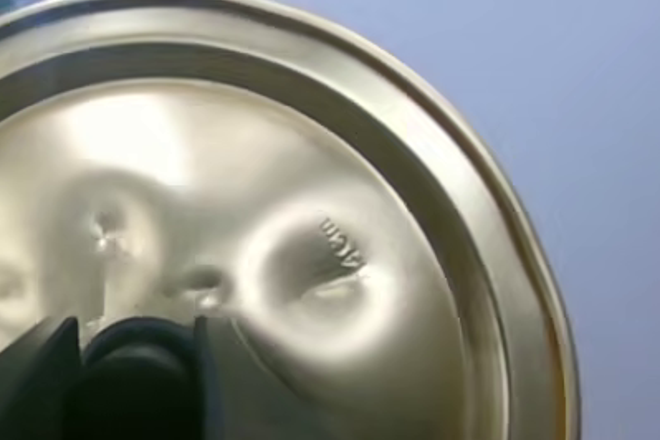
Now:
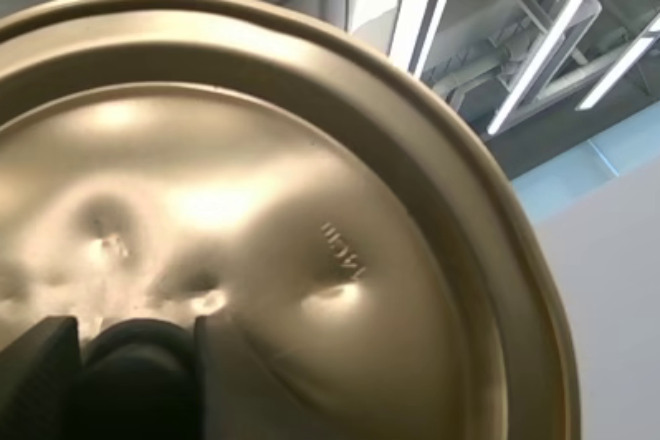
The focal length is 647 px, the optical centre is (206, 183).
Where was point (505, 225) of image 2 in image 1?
moved
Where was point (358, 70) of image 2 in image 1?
moved
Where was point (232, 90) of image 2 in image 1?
moved
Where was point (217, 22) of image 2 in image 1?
moved
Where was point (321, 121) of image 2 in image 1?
moved
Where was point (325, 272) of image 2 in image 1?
moved
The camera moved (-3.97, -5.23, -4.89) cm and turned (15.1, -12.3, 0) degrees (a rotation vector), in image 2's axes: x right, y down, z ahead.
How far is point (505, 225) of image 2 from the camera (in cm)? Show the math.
Same point in image 1: it moved, so can't triangulate
Depth by eye ≈ 12.9 cm
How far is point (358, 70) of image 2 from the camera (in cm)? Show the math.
Same point in image 1: it moved, so can't triangulate
Depth by eye ≈ 13.6 cm
